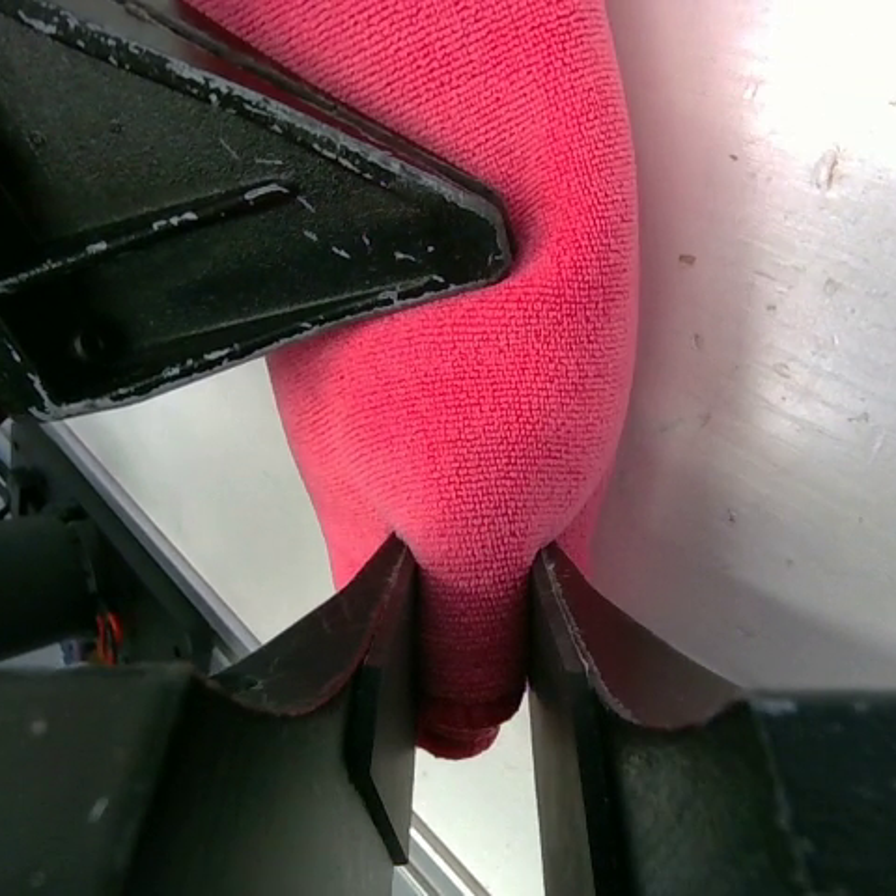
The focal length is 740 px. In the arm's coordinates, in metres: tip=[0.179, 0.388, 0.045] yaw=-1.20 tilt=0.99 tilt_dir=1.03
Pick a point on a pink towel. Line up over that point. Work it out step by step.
Pink towel: at (452, 424)
Where the gripper would land: (574, 518)
Error right in the picture ≈ 0.013 m (measured parallel to the ground, though from here the point appears left of the landing spot)
Error up in the picture ≈ 0.028 m
Picture right, in the arm's axes = (cos(yaw), sin(yaw)) = (cos(-1.20), sin(-1.20)) = (0.362, -0.932)
Picture up, in the arm's axes = (-sin(yaw), cos(yaw)) = (0.932, 0.362)
Move = error right × picture right + error up × picture up = 0.013 × (0.362, -0.932) + 0.028 × (0.932, 0.362) = (0.031, -0.002) m
New position = tip + move = (0.179, 0.388) + (0.031, -0.002) = (0.210, 0.386) m
Length of the move = √(0.031² + (-0.002)²) = 0.031 m
Already lined up (within 0.02 m)? 0.031 ≥ 0.02, so no
